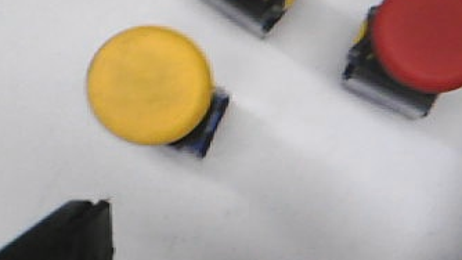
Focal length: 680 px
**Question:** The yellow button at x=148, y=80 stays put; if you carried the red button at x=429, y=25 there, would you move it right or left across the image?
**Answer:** Left.

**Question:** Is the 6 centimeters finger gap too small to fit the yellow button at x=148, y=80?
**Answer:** No.

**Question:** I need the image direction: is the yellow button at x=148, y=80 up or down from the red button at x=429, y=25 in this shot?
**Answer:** Down.

